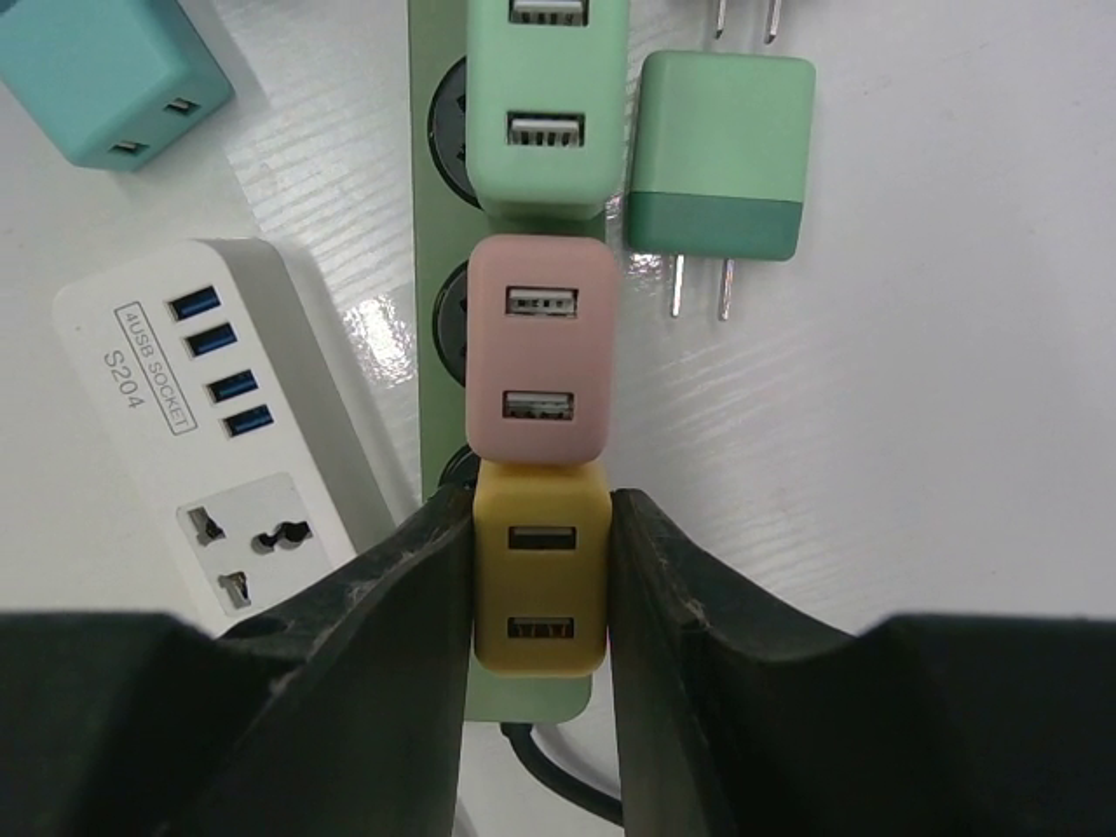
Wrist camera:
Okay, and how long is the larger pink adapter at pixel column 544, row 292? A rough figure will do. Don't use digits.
Four centimetres.
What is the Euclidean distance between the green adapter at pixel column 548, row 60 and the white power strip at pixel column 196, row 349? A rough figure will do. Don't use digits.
Twelve centimetres.
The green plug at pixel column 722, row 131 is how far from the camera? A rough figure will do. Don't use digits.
Sixteen centimetres.
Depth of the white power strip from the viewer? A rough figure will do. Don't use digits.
Seventeen centimetres.
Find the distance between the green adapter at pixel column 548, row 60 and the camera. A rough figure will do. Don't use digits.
Eleven centimetres.
